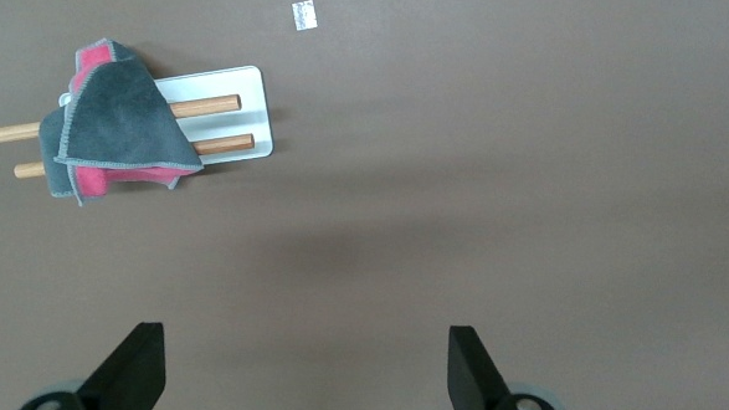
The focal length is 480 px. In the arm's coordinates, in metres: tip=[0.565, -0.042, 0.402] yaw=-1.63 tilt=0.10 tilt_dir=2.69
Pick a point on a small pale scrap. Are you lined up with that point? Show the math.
Small pale scrap: at (303, 9)
Where the gripper would land: (344, 141)
Gap right in the picture ≈ -0.044 m
Gap up in the picture ≈ 0.151 m
Picture right, in the arm's axes = (cos(yaw), sin(yaw)) = (cos(-1.63), sin(-1.63)) = (-0.059, -0.998)
Picture up, in the arm's axes = (-sin(yaw), cos(yaw)) = (0.998, -0.059)
Move = gap right × picture right + gap up × picture up = -0.044 × (-0.059, -0.998) + 0.151 × (0.998, -0.059) = (0.153, 0.035) m
Goal = tip + move = (0.565, -0.042) + (0.153, 0.035) = (0.718, -0.007) m
Length of the move = √(0.153² + 0.035²) = 0.157 m
Lined up (within 0.02 m)? 0.157 ≥ 0.02, so no
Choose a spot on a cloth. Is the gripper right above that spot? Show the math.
Cloth: at (116, 133)
Where the gripper would land: (344, 141)
Gap right in the picture ≈ -0.198 m
Gap up in the picture ≈ 0.032 m
Picture right, in the arm's axes = (cos(yaw), sin(yaw)) = (cos(-1.63), sin(-1.63)) = (-0.059, -0.998)
Picture up, in the arm's axes = (-sin(yaw), cos(yaw)) = (0.998, -0.059)
Move = gap right × picture right + gap up × picture up = -0.198 × (-0.059, -0.998) + 0.032 × (0.998, -0.059) = (0.044, 0.196) m
Goal = tip + move = (0.565, -0.042) + (0.044, 0.196) = (0.609, 0.154) m
Length of the move = √(0.044² + 0.196²) = 0.201 m
Lined up (within 0.02 m)? 0.201 ≥ 0.02, so no
